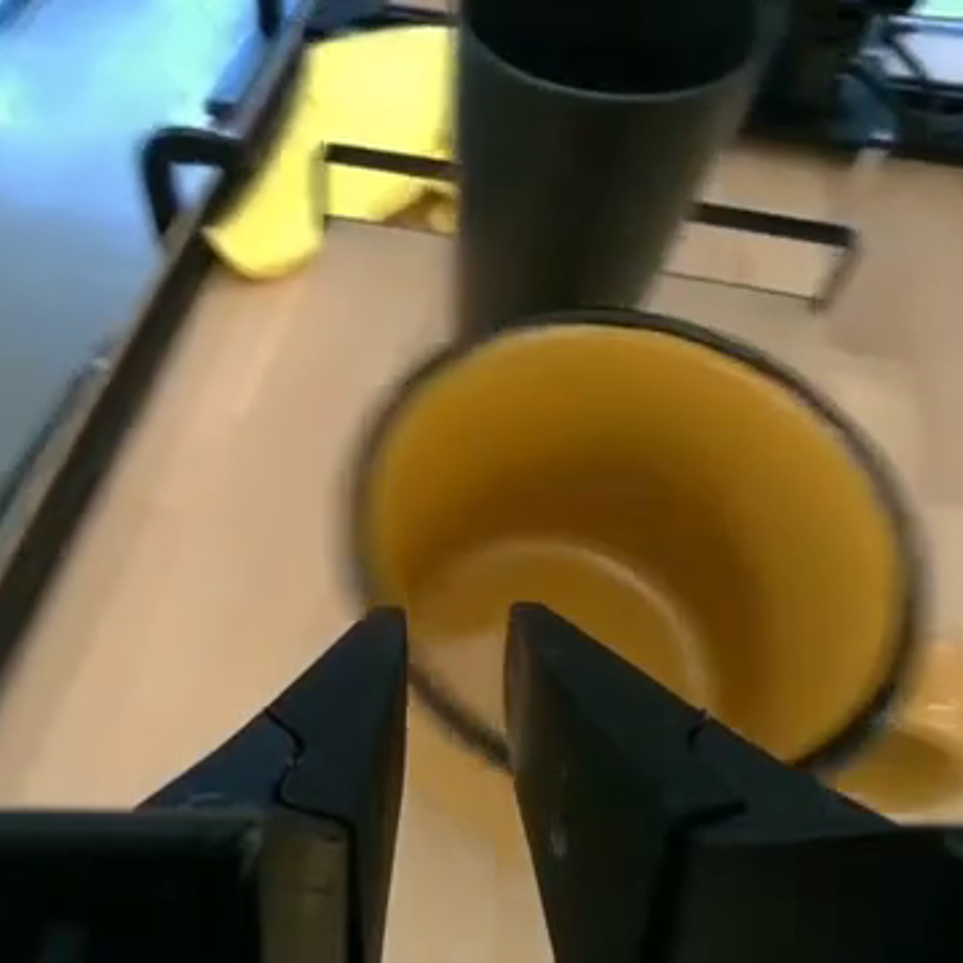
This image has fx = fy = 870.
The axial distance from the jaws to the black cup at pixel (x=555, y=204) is 14.1cm.
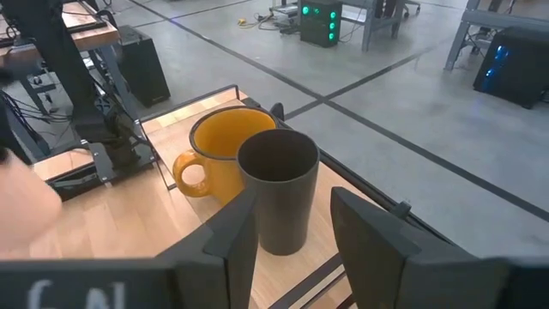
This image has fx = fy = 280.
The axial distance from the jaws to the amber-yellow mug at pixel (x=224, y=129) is 28.6cm.
